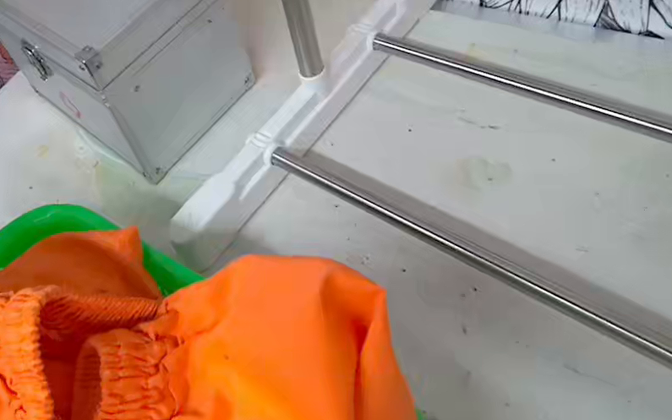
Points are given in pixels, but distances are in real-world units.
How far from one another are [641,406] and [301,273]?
25.3 centimetres

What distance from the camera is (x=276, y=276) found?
0.286 metres

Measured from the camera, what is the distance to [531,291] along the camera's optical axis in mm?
446

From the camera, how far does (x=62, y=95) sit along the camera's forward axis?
0.558 m

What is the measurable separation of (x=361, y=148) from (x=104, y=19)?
0.257m

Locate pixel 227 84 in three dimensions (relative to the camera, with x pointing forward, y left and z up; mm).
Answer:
(571, 114, 122)

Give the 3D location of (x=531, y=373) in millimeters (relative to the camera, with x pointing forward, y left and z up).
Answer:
(429, -123, -96)

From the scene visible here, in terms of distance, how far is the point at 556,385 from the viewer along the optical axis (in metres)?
0.424

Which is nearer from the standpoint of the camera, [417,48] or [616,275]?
[616,275]

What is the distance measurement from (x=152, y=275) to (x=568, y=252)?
0.305 meters

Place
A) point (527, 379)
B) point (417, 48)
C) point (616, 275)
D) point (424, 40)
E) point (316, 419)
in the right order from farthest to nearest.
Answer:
point (424, 40) → point (417, 48) → point (616, 275) → point (527, 379) → point (316, 419)

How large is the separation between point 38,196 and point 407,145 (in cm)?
38.2

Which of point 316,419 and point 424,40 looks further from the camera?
point 424,40

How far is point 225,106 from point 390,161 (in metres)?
0.182

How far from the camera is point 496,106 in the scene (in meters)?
0.545

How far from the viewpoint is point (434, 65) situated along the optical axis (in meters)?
0.538

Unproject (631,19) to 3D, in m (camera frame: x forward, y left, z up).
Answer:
(0.583, -0.272, 0.173)

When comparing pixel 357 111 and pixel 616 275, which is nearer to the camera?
pixel 616 275

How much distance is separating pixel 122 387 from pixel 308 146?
305 mm

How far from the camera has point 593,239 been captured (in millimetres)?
472

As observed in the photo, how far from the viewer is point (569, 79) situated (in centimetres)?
55.4

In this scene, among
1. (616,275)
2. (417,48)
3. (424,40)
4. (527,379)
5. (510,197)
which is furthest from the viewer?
(424,40)

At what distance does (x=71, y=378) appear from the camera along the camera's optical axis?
1.010 ft
